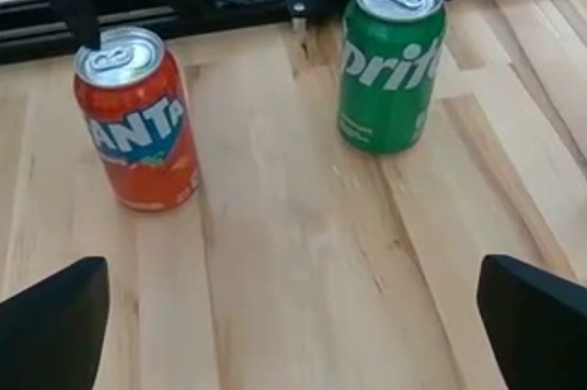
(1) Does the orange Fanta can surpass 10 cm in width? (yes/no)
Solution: No.
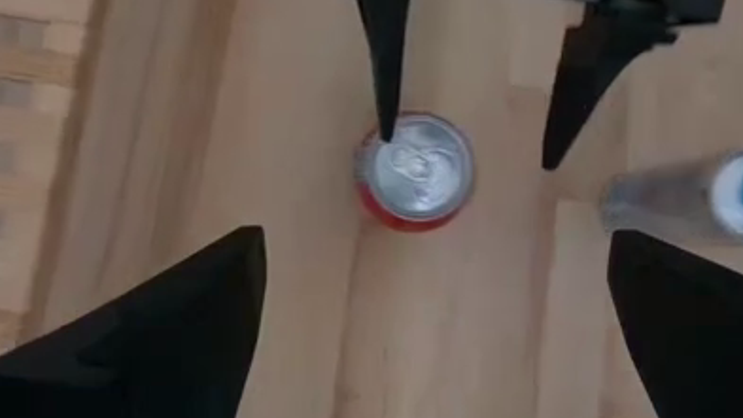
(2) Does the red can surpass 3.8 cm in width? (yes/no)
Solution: Yes.
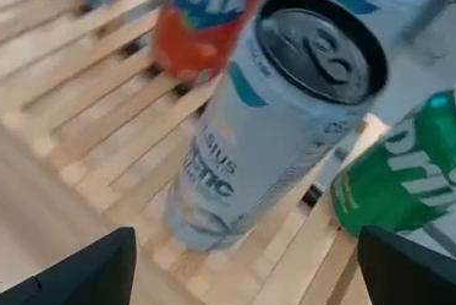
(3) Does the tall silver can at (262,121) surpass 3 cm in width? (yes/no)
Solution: Yes.
